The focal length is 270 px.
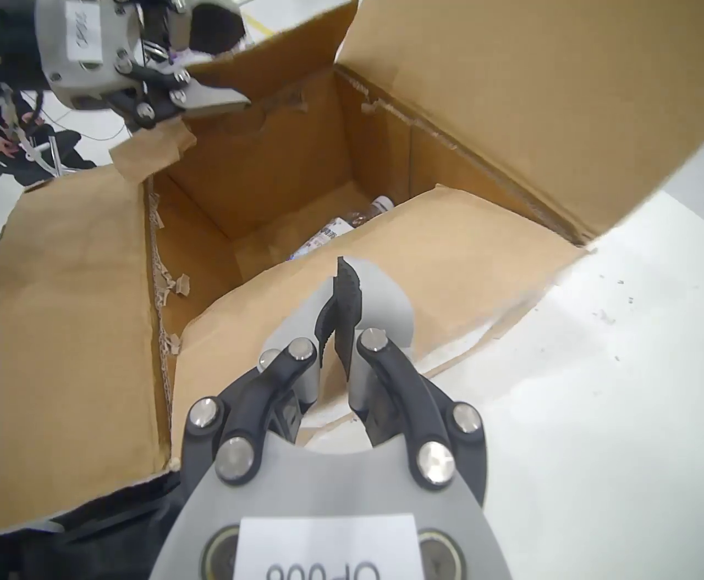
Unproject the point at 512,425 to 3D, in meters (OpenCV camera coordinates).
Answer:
(0.152, 0.123, 0.217)

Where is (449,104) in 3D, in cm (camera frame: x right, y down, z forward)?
(8.2, -13.1, 18.3)

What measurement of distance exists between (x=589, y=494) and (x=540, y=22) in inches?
12.89

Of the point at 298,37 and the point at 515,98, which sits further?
the point at 298,37

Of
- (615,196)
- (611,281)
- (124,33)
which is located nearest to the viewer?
(615,196)

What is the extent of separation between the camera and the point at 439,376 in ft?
0.831

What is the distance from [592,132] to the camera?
127mm

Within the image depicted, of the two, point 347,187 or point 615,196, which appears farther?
point 347,187

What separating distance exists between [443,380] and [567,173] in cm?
19.5

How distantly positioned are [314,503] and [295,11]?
4.297m

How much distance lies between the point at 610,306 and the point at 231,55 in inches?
16.24

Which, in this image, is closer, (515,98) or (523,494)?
(515,98)

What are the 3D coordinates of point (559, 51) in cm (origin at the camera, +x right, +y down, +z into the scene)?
(12.3, -12.9, 12.7)

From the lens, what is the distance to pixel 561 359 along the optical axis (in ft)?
0.753

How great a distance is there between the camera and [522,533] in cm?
18.3

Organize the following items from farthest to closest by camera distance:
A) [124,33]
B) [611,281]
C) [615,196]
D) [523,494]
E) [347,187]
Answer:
1. [347,187]
2. [611,281]
3. [523,494]
4. [124,33]
5. [615,196]

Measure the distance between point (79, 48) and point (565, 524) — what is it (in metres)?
0.456

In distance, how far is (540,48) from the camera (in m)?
0.133

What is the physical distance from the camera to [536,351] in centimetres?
23.9

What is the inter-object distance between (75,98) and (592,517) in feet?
1.511

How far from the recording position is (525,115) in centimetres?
14.9

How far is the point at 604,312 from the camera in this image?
0.772 feet

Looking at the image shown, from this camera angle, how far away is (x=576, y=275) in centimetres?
25.8
